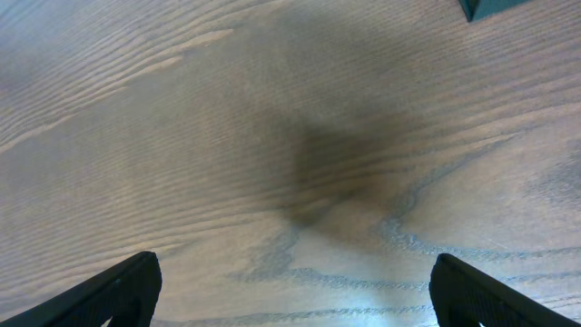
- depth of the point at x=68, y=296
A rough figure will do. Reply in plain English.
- Relative to the camera, the point at x=68, y=296 sits at a depth of 0.06 m.
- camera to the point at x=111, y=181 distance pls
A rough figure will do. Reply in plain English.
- In camera coordinates, the point at x=111, y=181 has a depth of 0.30 m.
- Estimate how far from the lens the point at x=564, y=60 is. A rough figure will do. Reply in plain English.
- The distance between the lens and the point at x=564, y=60 is 0.19 m.
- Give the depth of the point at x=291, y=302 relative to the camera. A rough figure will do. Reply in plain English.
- Seen from the camera, the point at x=291, y=302 lies at a depth of 0.22 m.
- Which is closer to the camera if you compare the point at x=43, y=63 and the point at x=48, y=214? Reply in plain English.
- Of the point at x=43, y=63 and the point at x=48, y=214, the lower depth value goes to the point at x=48, y=214.
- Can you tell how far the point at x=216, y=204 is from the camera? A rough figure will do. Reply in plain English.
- From where the picture was taken, the point at x=216, y=204 is about 0.25 m away.
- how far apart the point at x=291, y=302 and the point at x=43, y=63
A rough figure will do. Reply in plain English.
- The distance from the point at x=291, y=302 to the point at x=43, y=63 is 0.42 m.
